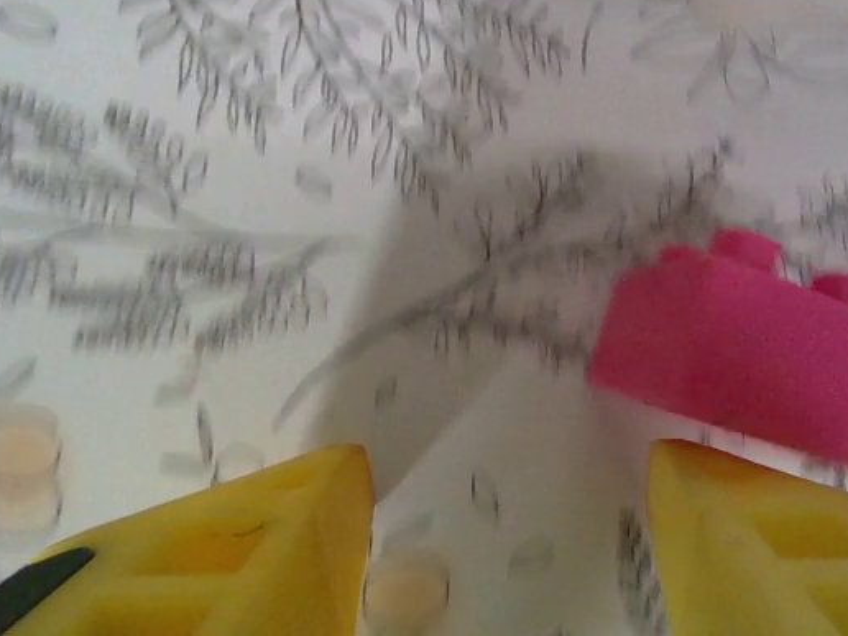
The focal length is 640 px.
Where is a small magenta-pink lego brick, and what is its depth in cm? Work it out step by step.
Location: (715, 341)
Edges: (739, 431), (785, 281)
Size in pixels = sqrt((785 - 739)^2 + (431 - 281)^2) = 157 px
True size: about 2.1 cm
Depth = focal length * true size / size in pixels = 640 * 2.1 / 157 = 8.6 cm
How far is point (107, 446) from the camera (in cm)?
9.0
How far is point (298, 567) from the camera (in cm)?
6.5
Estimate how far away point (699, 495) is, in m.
0.07
